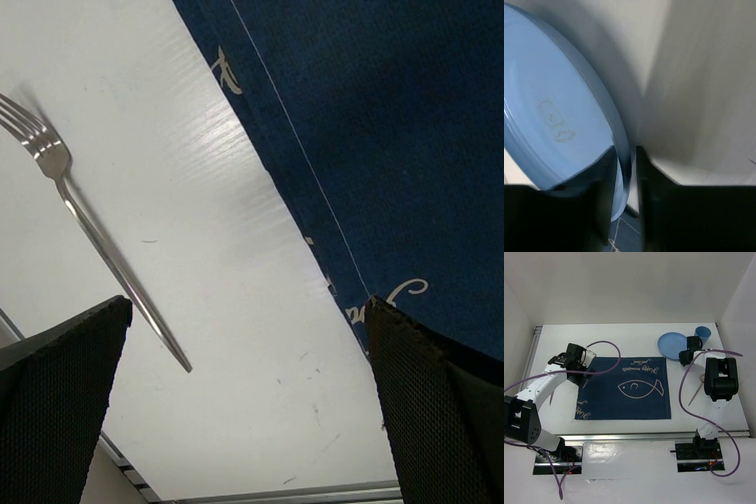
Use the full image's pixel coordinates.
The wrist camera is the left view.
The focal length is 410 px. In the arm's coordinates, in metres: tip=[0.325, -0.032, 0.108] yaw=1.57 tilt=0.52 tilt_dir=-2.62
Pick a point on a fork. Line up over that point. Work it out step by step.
Fork: pixel (83, 215)
Where the gripper would land: (297, 217)
Error right in the picture ~ -0.145 m
Error up in the picture ~ -0.014 m
Picture right, in the arm's axes = (cos(yaw), sin(yaw)) = (cos(1.57), sin(1.57)) = (0.001, 1.000)
Picture up, in the arm's axes = (-sin(yaw), cos(yaw)) = (-1.000, 0.001)
Move = error right * picture right + error up * picture up = -0.145 * (0.001, 1.000) + (-0.014) * (-1.000, 0.001) = (0.014, -0.145) m
New position = tip + move = (0.325, -0.032) + (0.014, -0.145) = (0.339, -0.177) m
Length of the move = sqrt(0.014**2 + (-0.145)**2) = 0.146 m
Lined up before moving (within 0.02 m)? 0.146 >= 0.02, so no
